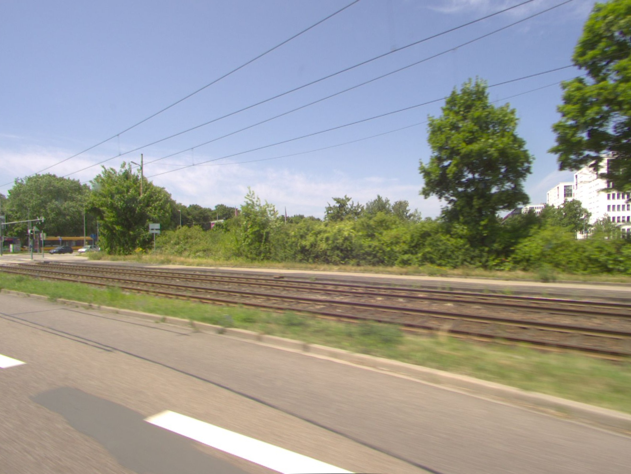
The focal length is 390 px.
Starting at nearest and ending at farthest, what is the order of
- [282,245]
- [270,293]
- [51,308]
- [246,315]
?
[246,315]
[51,308]
[270,293]
[282,245]

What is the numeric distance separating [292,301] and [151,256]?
31821 mm

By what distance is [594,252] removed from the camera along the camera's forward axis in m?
15.7

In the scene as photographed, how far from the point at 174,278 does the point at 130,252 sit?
96.7 feet

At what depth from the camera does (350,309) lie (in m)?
9.88

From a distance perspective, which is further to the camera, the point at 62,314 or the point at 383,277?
the point at 383,277

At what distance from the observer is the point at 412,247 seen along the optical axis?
2192 cm

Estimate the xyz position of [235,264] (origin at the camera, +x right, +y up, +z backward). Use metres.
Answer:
(-6.12, -2.03, -30.18)

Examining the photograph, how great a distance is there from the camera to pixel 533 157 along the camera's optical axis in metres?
18.9

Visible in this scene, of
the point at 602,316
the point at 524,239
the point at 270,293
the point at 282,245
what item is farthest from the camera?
the point at 282,245

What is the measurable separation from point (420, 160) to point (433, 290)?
27.5ft

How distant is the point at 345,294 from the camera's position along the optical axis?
12.7m

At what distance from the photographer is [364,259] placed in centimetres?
2389

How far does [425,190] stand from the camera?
20.9 m

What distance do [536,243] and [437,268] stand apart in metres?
4.61

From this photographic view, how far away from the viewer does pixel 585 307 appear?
9469 millimetres

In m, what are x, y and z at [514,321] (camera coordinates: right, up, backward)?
(3.92, -1.60, -7.40)

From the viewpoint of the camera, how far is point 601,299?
1016 cm

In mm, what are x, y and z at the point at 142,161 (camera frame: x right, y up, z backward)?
(-19272, 8054, -44558)

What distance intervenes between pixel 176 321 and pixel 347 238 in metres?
17.2

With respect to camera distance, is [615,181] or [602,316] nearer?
[602,316]

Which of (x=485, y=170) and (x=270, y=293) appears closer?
(x=270, y=293)

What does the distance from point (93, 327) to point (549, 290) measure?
1288 cm
